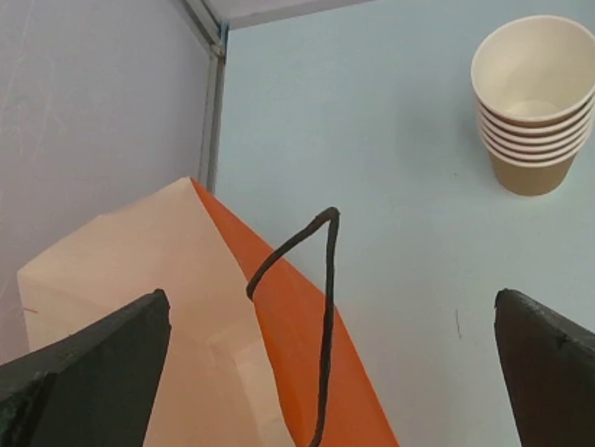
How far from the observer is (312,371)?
0.974 ft

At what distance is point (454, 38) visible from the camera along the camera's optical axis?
599 millimetres

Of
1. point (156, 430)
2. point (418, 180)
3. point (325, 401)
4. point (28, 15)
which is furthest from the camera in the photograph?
point (418, 180)

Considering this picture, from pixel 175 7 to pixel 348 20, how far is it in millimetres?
205

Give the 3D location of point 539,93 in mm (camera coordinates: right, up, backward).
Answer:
(199, 107, -453)

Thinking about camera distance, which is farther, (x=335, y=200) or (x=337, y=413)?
(x=335, y=200)

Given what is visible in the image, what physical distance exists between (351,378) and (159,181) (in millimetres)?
310

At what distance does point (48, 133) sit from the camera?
0.46 meters

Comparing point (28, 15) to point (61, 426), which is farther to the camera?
point (28, 15)

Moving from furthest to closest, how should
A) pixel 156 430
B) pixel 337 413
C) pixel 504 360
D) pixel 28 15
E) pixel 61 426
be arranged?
pixel 28 15
pixel 156 430
pixel 337 413
pixel 504 360
pixel 61 426

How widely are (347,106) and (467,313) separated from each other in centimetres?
25.9

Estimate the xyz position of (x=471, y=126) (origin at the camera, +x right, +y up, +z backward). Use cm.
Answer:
(17.3, 9.6, -55.1)

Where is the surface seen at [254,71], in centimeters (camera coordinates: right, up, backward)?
(-4.9, 17.9, -67.4)

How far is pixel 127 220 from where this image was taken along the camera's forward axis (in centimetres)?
31.3

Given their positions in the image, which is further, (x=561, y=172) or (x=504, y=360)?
(x=561, y=172)

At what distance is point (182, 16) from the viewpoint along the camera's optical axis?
2.270 ft

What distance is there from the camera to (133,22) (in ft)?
1.94

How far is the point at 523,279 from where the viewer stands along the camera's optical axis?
18.77 inches

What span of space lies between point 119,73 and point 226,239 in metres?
0.34

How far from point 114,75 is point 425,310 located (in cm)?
36.3

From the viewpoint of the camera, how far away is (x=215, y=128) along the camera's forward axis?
0.68m

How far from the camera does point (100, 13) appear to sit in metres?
0.54

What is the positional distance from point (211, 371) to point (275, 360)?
0.24 meters
